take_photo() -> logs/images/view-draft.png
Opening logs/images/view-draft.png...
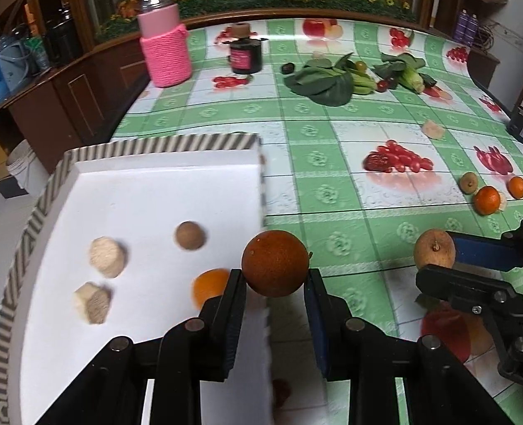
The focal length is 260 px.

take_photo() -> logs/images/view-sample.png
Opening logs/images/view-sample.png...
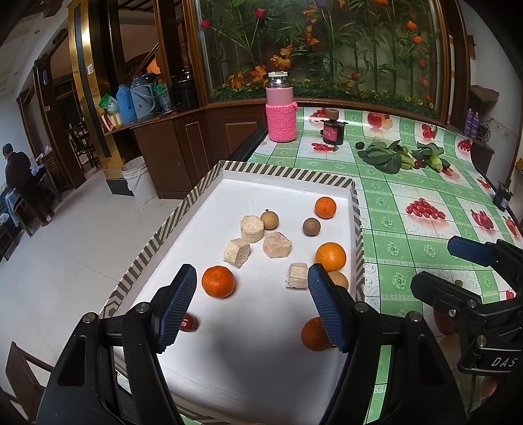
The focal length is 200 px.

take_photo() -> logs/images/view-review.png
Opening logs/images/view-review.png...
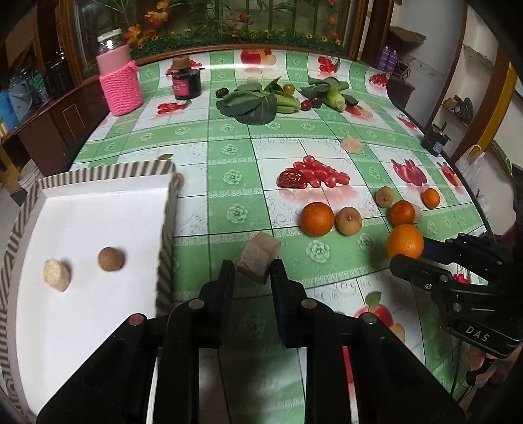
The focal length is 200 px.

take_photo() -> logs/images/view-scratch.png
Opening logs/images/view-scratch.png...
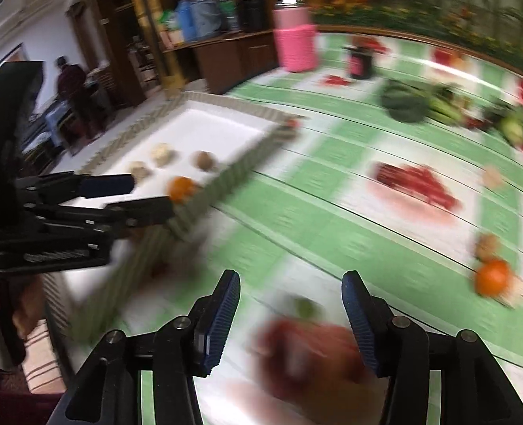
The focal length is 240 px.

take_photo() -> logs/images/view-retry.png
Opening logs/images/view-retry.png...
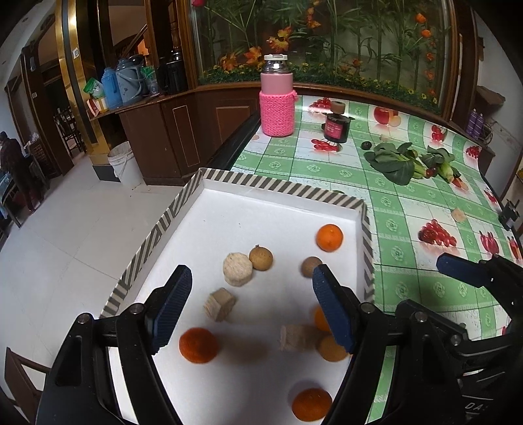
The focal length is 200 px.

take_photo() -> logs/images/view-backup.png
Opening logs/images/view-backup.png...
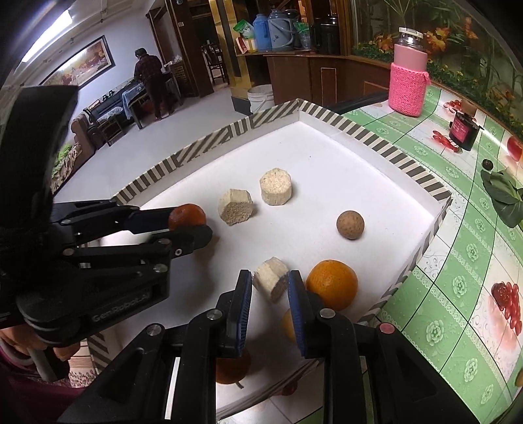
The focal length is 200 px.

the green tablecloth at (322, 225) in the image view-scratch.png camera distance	19.9 centimeters
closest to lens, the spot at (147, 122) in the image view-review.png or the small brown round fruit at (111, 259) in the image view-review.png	the small brown round fruit at (111, 259) in the image view-review.png
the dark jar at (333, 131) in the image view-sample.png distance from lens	44.5 centimeters
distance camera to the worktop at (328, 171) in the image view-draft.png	24.6 centimeters
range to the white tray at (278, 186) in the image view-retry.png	25.0 centimeters
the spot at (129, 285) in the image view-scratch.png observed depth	18.7 centimeters
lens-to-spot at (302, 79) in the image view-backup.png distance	110.2 centimeters
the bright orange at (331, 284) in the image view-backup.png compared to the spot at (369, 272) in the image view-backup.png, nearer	the bright orange at (331, 284) in the image view-backup.png
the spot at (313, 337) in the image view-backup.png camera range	6.8 centimeters
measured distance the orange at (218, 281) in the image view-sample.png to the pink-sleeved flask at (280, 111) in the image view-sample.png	42.0 centimeters
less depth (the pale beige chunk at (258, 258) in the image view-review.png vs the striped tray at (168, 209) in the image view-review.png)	the pale beige chunk
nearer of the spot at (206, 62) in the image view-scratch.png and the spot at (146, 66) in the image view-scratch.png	the spot at (206, 62) in the image view-scratch.png
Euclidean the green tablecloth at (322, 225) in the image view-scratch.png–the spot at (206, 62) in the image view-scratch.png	169.4 centimeters
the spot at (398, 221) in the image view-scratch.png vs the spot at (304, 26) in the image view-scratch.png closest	the spot at (398, 221) in the image view-scratch.png
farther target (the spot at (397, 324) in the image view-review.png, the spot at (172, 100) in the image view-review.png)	the spot at (172, 100) in the image view-review.png
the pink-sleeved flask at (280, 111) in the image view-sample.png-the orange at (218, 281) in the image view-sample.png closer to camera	the orange
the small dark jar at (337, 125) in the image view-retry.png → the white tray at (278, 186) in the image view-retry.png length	25.1 centimeters
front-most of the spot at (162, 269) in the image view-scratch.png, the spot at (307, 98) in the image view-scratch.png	the spot at (162, 269) in the image view-scratch.png
